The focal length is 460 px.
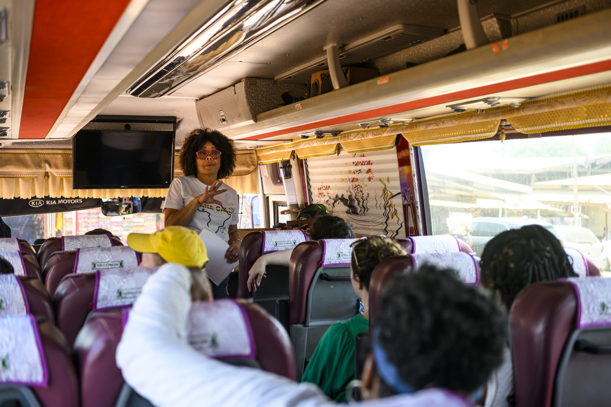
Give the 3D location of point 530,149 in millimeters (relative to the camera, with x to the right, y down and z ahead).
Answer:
(1855, -448, 3754)

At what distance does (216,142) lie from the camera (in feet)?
12.8

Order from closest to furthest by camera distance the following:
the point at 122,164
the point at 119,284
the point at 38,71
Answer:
1. the point at 119,284
2. the point at 38,71
3. the point at 122,164

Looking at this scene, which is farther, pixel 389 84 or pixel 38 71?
pixel 389 84

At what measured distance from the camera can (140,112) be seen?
20.6 feet

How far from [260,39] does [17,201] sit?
7050 mm

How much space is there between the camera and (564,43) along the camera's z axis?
6.41 feet

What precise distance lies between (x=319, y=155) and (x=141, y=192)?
3.74 metres

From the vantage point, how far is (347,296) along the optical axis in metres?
2.95

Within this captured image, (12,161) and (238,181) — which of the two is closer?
(12,161)

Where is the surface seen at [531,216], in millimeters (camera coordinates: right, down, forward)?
(1885, 111, 3799)

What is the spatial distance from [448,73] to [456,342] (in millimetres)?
2070

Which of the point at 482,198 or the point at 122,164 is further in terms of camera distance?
the point at 122,164

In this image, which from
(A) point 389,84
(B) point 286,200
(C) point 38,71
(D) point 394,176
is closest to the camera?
(C) point 38,71

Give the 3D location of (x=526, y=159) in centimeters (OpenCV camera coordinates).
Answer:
(184, -37, 379)

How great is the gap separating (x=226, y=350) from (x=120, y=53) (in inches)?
59.4

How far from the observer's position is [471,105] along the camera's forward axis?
10.5 feet

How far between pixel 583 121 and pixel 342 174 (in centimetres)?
355

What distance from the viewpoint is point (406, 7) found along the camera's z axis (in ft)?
9.43

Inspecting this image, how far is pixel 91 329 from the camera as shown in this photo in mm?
1240

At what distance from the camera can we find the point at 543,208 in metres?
3.71

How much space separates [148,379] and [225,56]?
117 inches

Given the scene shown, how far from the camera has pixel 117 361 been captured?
107 centimetres
